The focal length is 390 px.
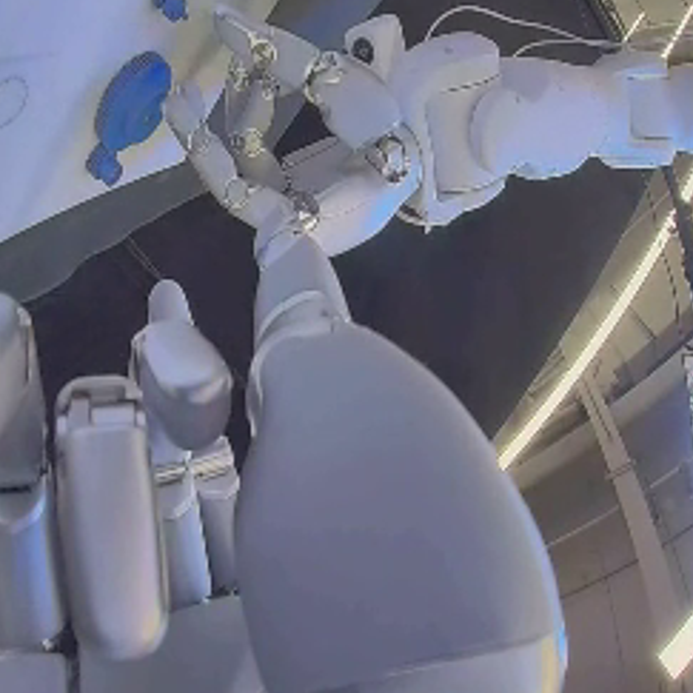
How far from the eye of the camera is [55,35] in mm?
119

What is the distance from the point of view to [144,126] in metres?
0.22

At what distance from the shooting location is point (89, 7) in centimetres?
12.7

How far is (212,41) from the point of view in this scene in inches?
10.07

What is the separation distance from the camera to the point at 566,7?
22.61 inches

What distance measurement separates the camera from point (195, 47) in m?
0.24

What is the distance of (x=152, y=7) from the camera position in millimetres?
169

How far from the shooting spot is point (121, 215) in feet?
1.10

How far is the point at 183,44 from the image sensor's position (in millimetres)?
225

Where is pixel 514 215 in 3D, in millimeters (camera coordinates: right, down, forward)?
(373, -228, 795)
